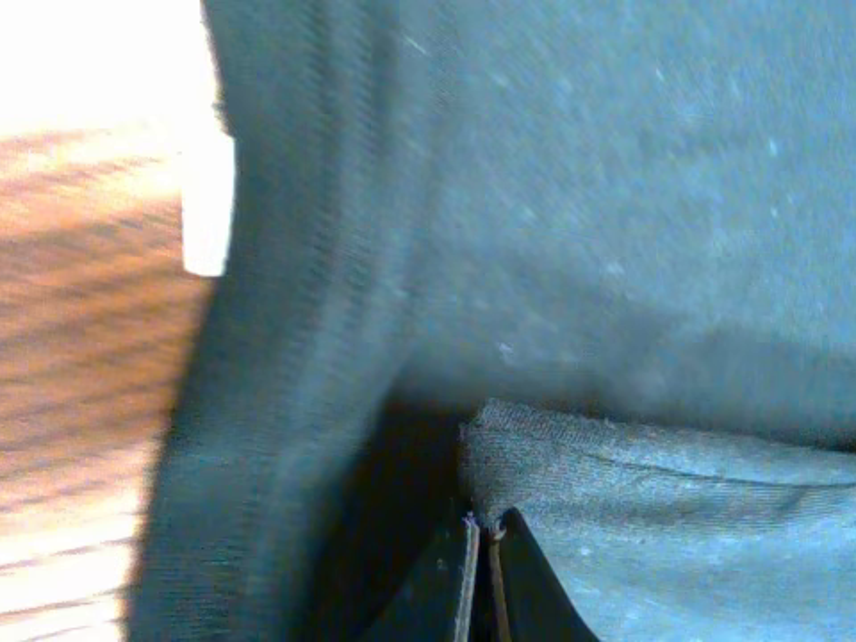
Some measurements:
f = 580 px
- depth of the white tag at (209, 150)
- Looks like 10.6 centimetres.
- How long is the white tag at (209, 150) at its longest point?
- Estimated 2.7 centimetres.
